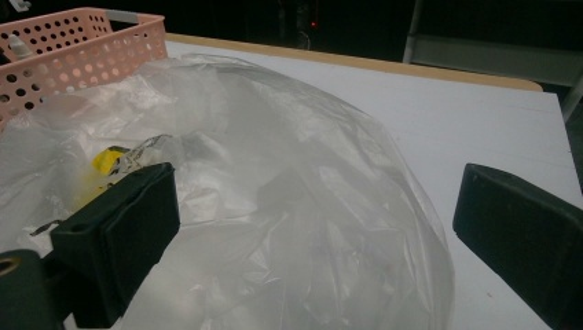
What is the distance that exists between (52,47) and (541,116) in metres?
0.707

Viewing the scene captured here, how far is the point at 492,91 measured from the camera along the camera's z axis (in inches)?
14.83

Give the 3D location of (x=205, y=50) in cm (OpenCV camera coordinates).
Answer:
(-16.3, -21.9, 56.9)

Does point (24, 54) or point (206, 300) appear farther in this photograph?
point (24, 54)

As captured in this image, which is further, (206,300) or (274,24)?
(274,24)

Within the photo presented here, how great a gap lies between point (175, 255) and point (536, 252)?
184mm

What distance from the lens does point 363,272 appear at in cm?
18.9

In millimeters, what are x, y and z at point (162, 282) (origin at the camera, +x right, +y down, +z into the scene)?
(-78, 72, 181)

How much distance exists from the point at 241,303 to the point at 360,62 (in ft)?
1.451

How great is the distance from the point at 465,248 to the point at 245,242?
149 millimetres

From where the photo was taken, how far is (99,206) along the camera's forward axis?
6.3cm

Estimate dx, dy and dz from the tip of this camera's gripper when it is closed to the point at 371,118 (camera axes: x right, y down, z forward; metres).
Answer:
(0.079, -0.056, 0.211)

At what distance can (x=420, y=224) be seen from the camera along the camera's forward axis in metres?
0.209

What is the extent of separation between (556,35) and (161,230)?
1.738 metres

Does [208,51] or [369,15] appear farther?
[369,15]

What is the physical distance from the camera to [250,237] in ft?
0.673

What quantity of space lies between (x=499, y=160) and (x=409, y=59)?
1.474 m

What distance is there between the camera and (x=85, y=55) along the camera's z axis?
0.350 meters

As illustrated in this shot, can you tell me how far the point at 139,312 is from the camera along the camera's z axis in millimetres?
169

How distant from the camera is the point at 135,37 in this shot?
398mm

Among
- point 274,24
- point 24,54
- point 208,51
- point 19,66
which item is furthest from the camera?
point 274,24

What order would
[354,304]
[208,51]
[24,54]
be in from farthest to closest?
[208,51], [24,54], [354,304]

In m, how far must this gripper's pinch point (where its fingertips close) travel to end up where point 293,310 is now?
0.098

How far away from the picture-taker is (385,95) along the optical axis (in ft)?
1.250

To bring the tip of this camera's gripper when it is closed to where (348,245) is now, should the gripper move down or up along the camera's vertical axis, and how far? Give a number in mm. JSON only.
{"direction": "down", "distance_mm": 48}

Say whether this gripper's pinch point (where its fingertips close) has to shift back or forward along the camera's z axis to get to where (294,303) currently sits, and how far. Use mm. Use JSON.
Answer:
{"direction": "forward", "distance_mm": 63}

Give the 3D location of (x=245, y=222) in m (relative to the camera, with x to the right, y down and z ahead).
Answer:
(-0.033, 0.041, 0.215)
